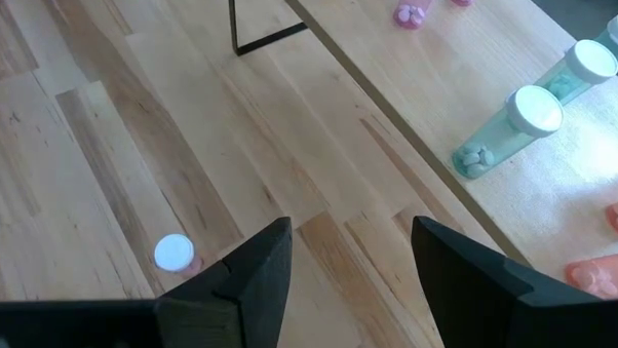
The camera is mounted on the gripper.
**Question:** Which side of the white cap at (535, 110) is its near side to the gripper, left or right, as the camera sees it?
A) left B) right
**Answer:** A

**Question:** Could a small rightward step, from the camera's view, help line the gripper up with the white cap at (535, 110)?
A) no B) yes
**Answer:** B

